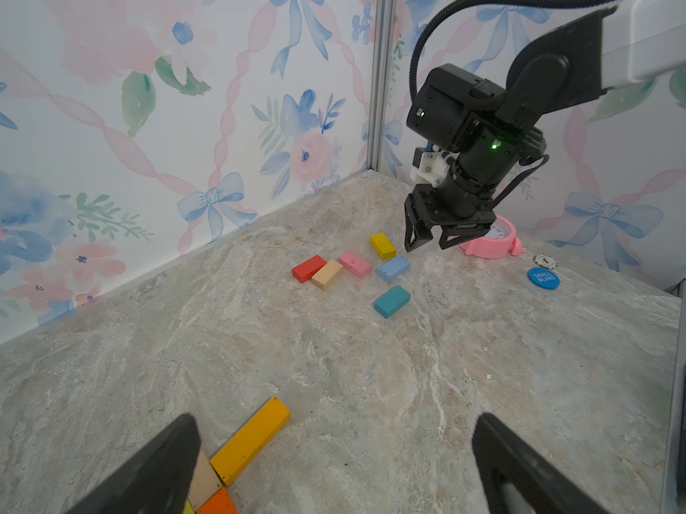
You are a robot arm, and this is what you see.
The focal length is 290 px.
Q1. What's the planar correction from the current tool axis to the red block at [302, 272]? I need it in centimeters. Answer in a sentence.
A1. To line the gripper up with the red block at [302, 272] in its own frame, it should move 6.5 cm left and 16.4 cm down.

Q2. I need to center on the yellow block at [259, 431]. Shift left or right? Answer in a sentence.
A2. To grasp the yellow block at [259, 431], the jaws have to slide left.

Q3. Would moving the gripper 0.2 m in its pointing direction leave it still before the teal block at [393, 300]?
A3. Yep

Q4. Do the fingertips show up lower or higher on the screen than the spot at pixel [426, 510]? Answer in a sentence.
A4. The fingertips are higher in the frame.

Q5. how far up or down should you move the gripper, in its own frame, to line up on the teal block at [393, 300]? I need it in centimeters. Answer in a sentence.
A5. For the arm to point straight at the teal block at [393, 300], its up/down shift in the gripper's frame is 18.0 cm down.

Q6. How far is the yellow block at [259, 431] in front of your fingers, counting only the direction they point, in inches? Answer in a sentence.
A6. The remaining forward travel before the fingers are even with the yellow block at [259, 431] is 5.9 in.

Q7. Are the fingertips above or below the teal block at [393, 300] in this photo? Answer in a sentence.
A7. The fingertips appear below the teal block at [393, 300] in the photo.

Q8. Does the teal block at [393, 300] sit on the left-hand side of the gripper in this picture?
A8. Nope

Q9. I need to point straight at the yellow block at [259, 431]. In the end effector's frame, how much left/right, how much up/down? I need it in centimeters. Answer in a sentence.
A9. To line the gripper up with the yellow block at [259, 431] in its own frame, it should move 9.0 cm left and 22.3 cm down.

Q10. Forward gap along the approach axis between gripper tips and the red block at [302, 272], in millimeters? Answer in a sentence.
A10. Ignoring sideways offset, the red block at [302, 272] is ahead of the fingertips along the gripper's pointing direction by 395 mm.

